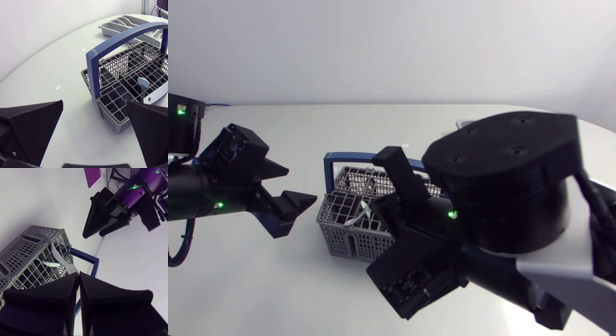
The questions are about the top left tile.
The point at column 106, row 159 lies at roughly 21.1 cm from the camera.
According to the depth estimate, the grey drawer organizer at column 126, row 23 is 57.4 cm from the camera.
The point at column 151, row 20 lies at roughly 60.1 cm from the camera.
